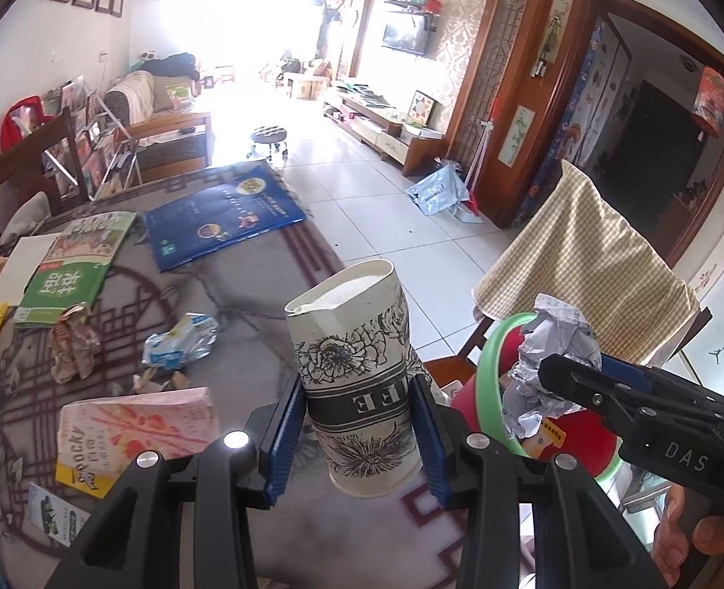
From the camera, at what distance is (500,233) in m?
2.139

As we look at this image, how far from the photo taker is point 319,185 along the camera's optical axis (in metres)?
2.081

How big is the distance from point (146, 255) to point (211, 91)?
503.8 centimetres

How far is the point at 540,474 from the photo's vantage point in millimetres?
63

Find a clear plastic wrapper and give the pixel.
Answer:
(181, 343)

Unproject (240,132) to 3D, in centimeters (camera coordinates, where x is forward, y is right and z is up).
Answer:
(262.7, -122.3, 166.3)

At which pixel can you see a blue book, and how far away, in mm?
(224, 216), 458 mm

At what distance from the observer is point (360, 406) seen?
10.2cm

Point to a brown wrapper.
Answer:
(72, 346)

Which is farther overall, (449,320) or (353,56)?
(353,56)

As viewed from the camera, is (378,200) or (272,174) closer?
(272,174)

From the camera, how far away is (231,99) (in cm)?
347.7

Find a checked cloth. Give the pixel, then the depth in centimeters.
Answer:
[591,261], 47.5 centimeters

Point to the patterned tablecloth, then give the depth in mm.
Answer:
[258,291], 379 mm

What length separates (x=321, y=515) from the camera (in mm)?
219

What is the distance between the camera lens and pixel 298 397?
10.2 centimetres

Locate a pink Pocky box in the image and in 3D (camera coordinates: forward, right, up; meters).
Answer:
[129, 430], at (0.168, -0.180, -0.103)

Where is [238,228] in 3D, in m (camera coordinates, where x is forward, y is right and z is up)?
(0.445, -0.192, 0.105)

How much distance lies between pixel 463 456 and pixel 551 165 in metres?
2.522

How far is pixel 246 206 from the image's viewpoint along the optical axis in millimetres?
486

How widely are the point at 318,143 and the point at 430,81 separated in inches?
48.14

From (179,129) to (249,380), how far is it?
6.474 ft

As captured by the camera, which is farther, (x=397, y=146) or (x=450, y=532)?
(x=397, y=146)
